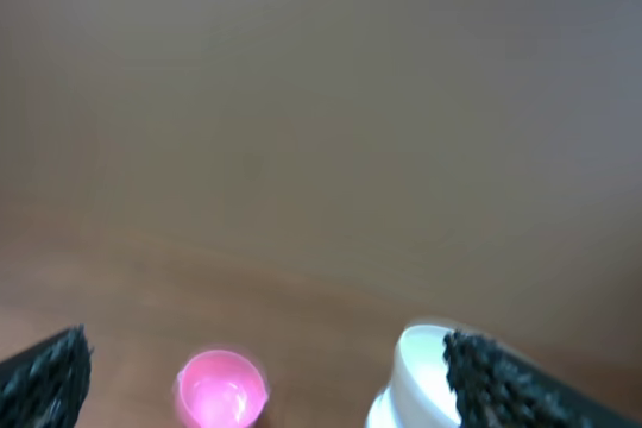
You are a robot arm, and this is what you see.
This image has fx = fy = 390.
**In your own frame, how far and which ways do you need to move to touch the pink scoop?**
51 millimetres left, 226 millimetres down, 170 millimetres forward

